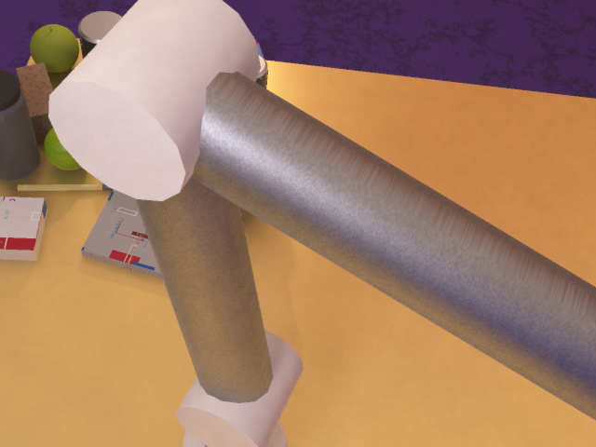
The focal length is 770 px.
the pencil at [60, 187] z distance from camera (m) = 1.074
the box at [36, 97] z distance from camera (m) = 1.101
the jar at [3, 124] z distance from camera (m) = 0.988
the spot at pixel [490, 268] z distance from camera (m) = 0.436
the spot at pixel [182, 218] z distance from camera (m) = 0.494
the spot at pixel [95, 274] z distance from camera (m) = 1.006
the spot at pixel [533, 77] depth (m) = 2.573
